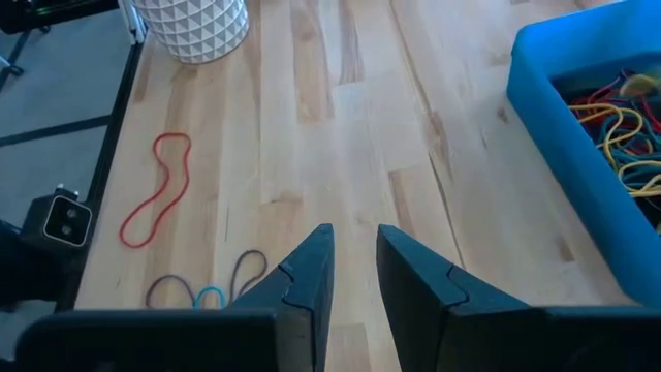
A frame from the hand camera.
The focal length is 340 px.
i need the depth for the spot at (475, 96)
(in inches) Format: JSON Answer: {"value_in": 14.2}
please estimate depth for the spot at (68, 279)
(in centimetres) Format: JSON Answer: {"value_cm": 33.4}
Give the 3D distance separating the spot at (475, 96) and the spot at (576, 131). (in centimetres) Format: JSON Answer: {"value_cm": 12.5}
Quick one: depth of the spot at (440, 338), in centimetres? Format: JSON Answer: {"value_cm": 6.3}
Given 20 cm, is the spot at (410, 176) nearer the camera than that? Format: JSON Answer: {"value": false}
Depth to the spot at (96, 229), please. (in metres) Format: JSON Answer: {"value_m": 0.358}
